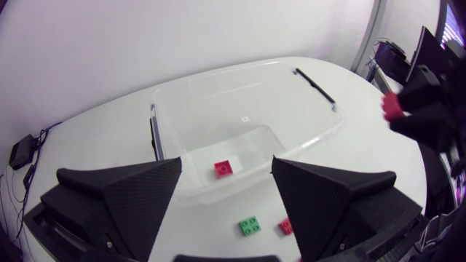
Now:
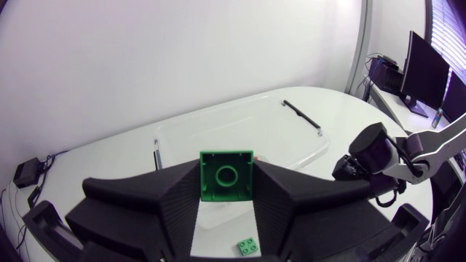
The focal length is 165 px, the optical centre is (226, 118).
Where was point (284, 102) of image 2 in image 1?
[296, 70]
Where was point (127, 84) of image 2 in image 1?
[122, 47]
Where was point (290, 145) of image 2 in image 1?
[300, 117]
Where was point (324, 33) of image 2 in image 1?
[335, 8]
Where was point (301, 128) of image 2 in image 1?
[314, 100]
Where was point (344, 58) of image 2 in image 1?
[352, 36]
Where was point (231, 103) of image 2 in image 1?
[234, 68]
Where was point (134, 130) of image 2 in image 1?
[129, 96]
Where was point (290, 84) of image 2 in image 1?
[296, 53]
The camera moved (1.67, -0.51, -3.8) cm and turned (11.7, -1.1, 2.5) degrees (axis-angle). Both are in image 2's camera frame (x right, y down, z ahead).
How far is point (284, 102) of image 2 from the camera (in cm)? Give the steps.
Same point in image 1: (296, 70)
Lens distortion: too large to triangulate
Depth ~ 34.1 cm
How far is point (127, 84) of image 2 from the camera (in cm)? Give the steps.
Same point in image 1: (122, 47)
Lens distortion: too large to triangulate
Depth ~ 48.2 cm
